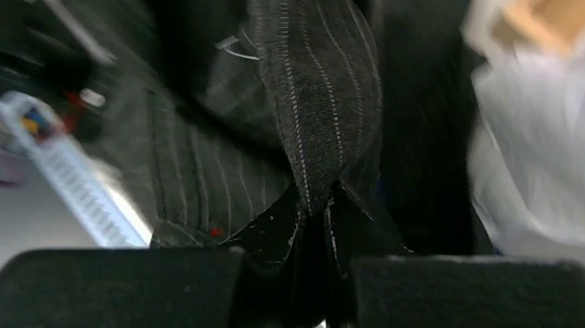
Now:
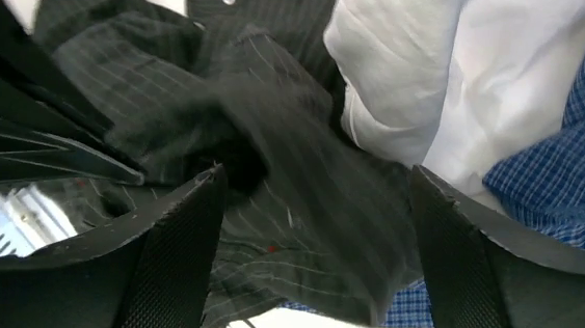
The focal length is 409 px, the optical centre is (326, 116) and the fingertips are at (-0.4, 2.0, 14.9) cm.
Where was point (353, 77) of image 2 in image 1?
[513, 154]
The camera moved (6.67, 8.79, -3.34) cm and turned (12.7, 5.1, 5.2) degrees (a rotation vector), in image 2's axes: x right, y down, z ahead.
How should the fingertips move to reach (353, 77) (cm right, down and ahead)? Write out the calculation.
In image 1: (513, 154)
Lens distortion: small
Without the rotation = (513, 154) rotated by (-12.7, -5.1, -5.2) degrees = (484, 230)
Parallax in y = 230 - 77 = 153 px
Pixels from centre = 230 - 116 = 114 px
Depth = (focal length * move down - pixels from centre * move ahead) / parallax = (409 * 8.79 - 114 * (-3.34)) / 153 = (3595.11 - (-380.76)) / 153 = 3975.87 / 153 = 26.0 cm
Right of the camera = (x - centre x) * depth / focal length = (353 - 326) * 26.0 / 409 = 1.7 cm
Down from the camera = (y - centre y) * depth / focal length = (77 - 116) * 26.0 / 409 = -2.5 cm
Offset = (right, down, depth) - fingertips = (1.7, -2.5, 26.0) - (-0.4, 2.0, 14.9) = (2.1, -4.5, 11.1) cm
Is that point where the fingertips would close? no
